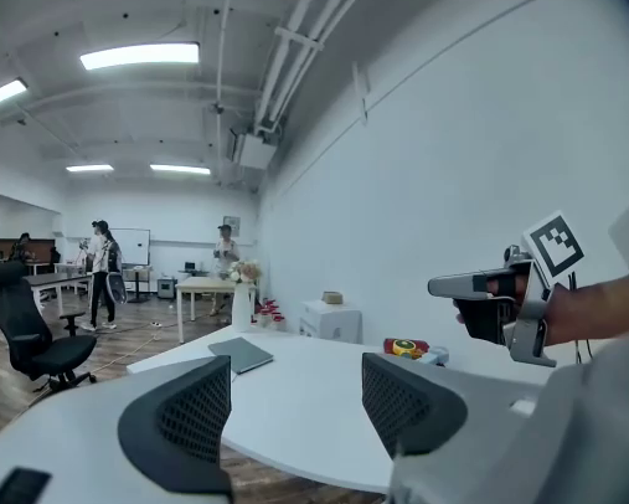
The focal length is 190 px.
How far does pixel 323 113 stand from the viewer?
1.821m

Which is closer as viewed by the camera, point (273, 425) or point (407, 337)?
point (273, 425)

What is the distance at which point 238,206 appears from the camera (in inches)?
214.14

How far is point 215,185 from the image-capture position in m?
5.043

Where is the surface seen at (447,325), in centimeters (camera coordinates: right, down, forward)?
(54.6, 29.5, 65.6)

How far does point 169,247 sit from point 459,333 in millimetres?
6037

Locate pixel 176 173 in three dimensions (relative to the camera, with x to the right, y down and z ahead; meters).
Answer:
(-3.750, -2.230, 4.223)

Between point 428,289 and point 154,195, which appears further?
point 154,195

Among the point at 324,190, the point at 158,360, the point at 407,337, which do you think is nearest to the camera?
the point at 158,360

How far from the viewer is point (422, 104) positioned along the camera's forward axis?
0.776m

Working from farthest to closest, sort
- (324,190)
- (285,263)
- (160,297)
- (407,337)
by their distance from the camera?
1. (160,297)
2. (285,263)
3. (324,190)
4. (407,337)

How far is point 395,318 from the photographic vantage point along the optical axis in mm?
909

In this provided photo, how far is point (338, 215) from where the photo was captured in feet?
4.916

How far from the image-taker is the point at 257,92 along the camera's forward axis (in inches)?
89.49

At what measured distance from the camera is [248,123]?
2752 mm

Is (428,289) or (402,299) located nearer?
(428,289)

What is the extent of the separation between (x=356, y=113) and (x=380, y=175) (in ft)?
2.159

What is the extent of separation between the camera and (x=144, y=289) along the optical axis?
400.3cm

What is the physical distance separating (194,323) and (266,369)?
118.98 inches

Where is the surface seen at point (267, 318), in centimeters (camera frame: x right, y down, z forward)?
(-55.2, 78.7, 209.4)

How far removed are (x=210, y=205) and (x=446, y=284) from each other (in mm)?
5935

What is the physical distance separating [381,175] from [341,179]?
45.4 cm

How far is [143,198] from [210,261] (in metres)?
2.709
